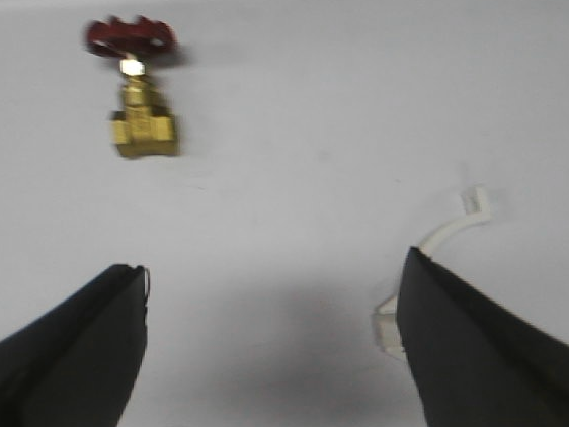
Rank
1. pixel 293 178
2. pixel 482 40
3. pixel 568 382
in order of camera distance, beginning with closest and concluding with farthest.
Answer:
1. pixel 568 382
2. pixel 293 178
3. pixel 482 40

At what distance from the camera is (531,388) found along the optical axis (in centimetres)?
7.4

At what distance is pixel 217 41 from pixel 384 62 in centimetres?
11.0

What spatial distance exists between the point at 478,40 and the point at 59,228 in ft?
0.954

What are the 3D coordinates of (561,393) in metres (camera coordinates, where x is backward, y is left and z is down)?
(-0.069, -0.037, 0.024)

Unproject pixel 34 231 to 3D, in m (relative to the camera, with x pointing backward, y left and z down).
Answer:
(-0.288, 0.145, 0.010)

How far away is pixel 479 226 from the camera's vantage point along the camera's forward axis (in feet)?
1.001

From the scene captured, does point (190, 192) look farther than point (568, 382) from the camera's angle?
Yes

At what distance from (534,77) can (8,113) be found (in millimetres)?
335

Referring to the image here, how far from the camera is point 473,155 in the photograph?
31.4 centimetres

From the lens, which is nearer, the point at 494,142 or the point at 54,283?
the point at 54,283

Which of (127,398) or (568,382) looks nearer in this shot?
(568,382)

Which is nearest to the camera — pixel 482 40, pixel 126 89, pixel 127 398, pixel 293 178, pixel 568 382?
pixel 568 382

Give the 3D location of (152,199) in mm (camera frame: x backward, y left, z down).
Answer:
(-296, 79, -8)

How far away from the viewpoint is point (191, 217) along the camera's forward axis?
0.295 m

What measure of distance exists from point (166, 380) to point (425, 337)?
0.663 feet

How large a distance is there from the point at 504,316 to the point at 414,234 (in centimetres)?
21.3

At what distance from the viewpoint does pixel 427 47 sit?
326 mm

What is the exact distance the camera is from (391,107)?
0.316 metres

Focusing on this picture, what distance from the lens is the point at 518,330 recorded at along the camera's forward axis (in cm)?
8.7

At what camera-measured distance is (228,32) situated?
31.7 centimetres

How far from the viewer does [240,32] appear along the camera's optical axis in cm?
31.8

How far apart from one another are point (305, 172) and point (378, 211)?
0.165ft
